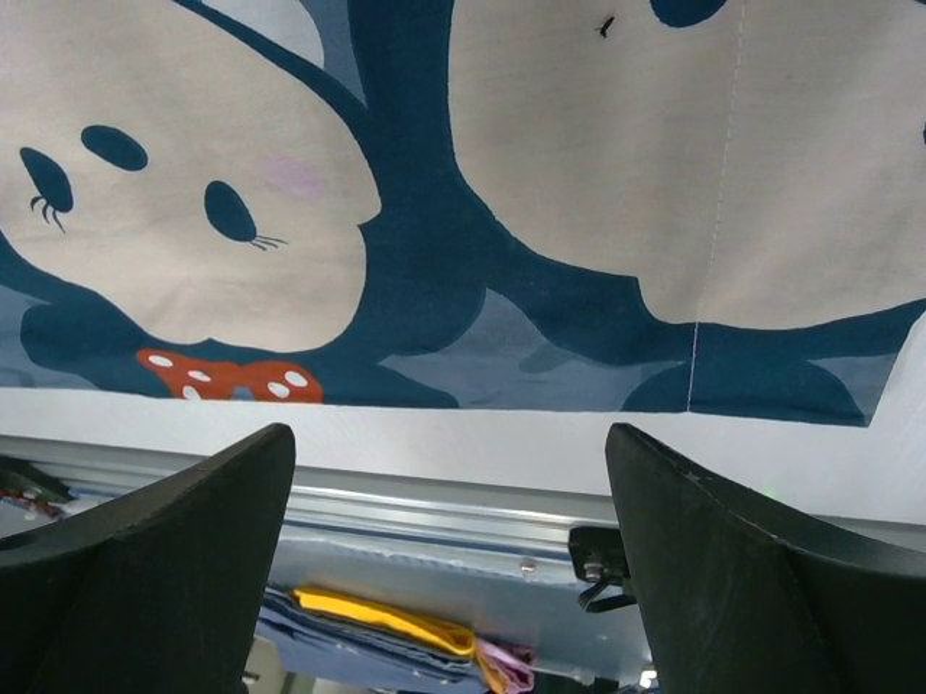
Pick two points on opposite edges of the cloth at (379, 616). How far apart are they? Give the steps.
True span ≈ 19.1 cm
Edge pixels: (294, 590), (474, 645)
Span in the image = √((474 − 294)² + (645 − 590)²) = 188 px
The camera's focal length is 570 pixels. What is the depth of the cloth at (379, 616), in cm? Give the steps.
Depth = focal length × true span / span in the image = 570 × 19.1 / 188 = 57.9 cm
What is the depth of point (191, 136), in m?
0.13
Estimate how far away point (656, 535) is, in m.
0.11
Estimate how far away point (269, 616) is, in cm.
62.6
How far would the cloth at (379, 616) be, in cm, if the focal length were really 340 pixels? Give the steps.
Depth = focal length × true span / span in the image = 340 × 19.1 / 188 = 34.5 cm
